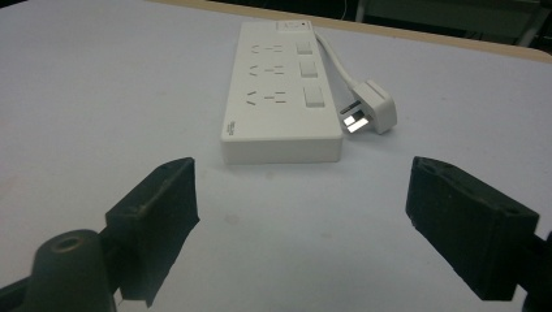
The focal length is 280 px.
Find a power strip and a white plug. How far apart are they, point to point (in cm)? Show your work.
Power strip: pixel (280, 126), depth ≈ 20.3 cm
White plug: pixel (372, 109), depth ≈ 20.8 cm
Difference in the image plane ≈ 6.9 cm
Depth difference = 20.8 − 20.3 = 0.5 cm
Distance = √(difference in the image plane² + depth difference²) = √(6.9² + 0.5²) = 6.9 cm
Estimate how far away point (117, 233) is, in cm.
6.4
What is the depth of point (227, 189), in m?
0.196
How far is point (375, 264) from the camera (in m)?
0.155
